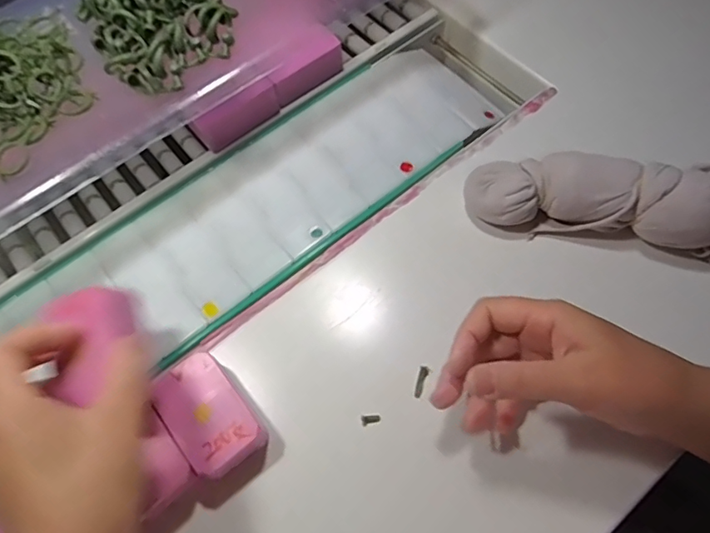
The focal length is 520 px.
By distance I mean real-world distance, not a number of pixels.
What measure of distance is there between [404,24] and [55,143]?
0.334 m

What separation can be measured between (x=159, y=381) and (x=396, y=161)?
244mm

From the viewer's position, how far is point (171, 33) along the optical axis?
0.343m

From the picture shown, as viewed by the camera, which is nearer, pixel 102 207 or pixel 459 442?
pixel 459 442

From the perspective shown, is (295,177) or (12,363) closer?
(12,363)

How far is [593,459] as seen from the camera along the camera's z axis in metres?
0.330

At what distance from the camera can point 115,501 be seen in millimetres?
234

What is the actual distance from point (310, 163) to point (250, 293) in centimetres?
11.9

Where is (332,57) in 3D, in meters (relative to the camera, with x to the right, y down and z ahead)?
(-0.020, -0.186, 0.461)

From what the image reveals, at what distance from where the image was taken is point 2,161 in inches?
12.46

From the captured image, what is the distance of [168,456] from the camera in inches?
12.24

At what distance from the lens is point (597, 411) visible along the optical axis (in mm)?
273

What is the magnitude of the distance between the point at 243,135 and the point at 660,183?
0.326m

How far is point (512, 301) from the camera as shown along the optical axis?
11.93 inches

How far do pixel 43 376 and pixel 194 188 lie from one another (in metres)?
0.182

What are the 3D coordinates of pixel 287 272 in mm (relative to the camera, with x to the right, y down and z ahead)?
(-51, 5, 390)

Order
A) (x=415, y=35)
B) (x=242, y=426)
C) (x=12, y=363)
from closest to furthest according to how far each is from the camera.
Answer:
(x=12, y=363) < (x=242, y=426) < (x=415, y=35)

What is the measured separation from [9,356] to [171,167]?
0.231 metres

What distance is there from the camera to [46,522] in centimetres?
21.8

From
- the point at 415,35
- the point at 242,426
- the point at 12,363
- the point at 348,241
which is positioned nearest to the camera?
the point at 12,363

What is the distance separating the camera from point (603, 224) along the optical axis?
378 millimetres

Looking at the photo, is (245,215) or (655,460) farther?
(245,215)

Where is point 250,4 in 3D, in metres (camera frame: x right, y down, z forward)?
(-0.085, -0.213, 0.421)
